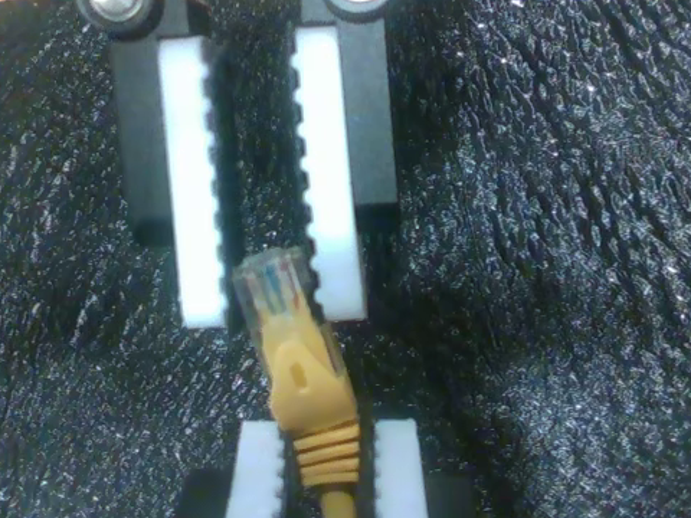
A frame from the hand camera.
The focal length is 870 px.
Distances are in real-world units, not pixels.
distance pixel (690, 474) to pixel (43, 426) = 29 centimetres
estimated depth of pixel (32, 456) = 41 centimetres
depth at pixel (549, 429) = 38 centimetres
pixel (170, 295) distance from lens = 41 centimetres
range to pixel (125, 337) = 41 centimetres
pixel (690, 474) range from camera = 37 centimetres
